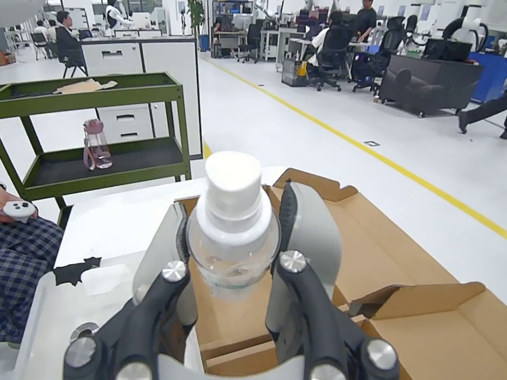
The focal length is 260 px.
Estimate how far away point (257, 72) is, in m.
5.190
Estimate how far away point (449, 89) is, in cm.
307.3
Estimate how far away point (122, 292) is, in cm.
42.2
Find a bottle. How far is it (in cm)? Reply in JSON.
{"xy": [95, 155], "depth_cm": 117.6}
